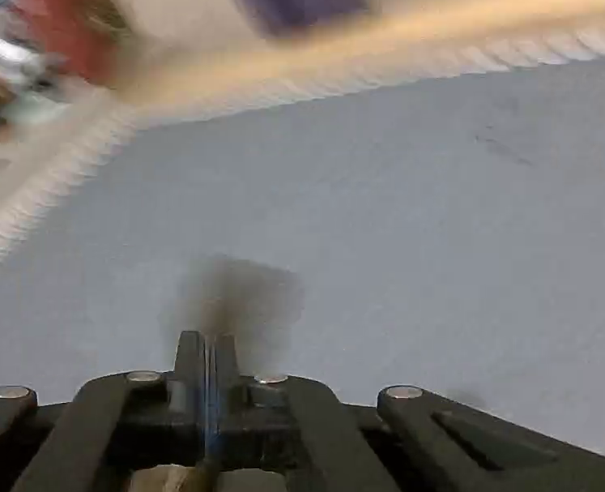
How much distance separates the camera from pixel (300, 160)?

592 mm

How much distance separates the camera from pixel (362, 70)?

669 mm

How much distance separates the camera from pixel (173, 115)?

1002 mm

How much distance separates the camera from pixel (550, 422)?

250 mm

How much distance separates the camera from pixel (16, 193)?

1149 mm

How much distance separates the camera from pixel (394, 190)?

462 mm

